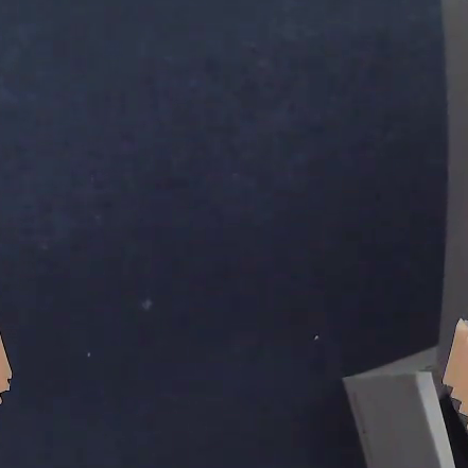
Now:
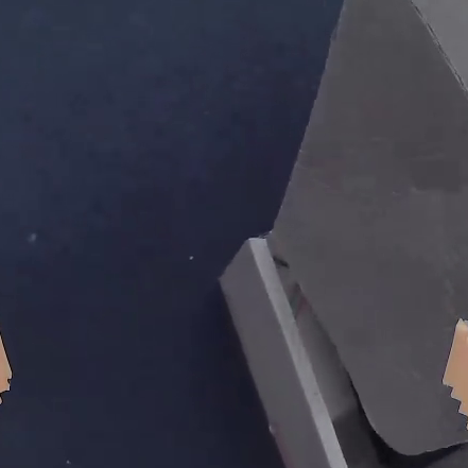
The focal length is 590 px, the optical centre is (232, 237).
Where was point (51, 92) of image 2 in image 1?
[170, 139]
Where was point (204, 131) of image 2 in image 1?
[335, 200]
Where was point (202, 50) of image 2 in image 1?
[333, 109]
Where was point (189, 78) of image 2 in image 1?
[320, 139]
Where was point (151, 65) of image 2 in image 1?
[280, 120]
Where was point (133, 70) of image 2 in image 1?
[261, 124]
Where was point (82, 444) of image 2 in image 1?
out of view
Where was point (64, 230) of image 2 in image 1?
[182, 298]
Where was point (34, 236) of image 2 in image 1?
[147, 305]
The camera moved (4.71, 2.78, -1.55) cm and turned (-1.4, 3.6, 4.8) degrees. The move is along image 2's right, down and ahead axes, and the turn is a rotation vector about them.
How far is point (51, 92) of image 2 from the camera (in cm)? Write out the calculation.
Match in image 1: (170, 139)
Lens distortion: too large to triangulate
Estimated depth ≈ 30.5 cm
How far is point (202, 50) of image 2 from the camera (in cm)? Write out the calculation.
Match in image 1: (333, 109)
Lens distortion: too large to triangulate
Estimated depth ≈ 32.5 cm
